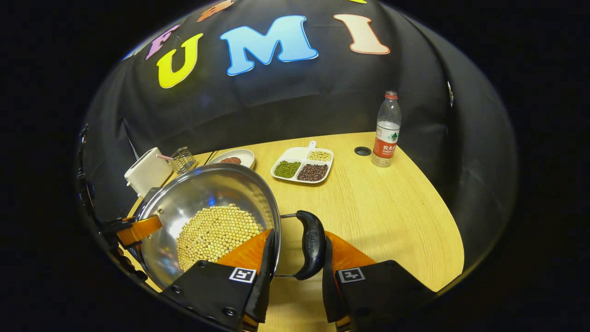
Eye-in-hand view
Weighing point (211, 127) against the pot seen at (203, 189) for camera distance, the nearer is the pot seen at (203, 189).
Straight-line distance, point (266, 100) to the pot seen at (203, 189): 45cm.
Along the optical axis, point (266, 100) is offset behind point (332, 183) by 16cm.
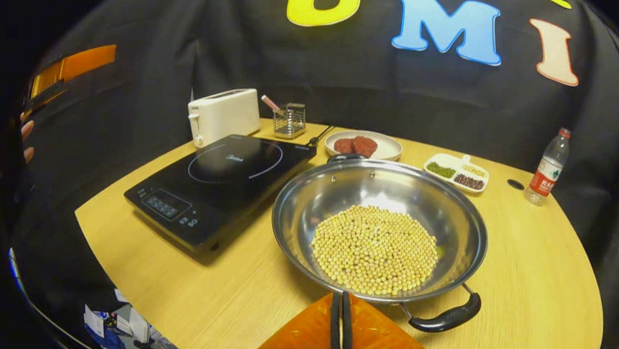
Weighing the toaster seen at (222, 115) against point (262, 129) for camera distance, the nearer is the toaster seen at (222, 115).
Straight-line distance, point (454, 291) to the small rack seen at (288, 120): 64cm.
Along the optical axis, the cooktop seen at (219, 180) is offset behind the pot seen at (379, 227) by 6cm.
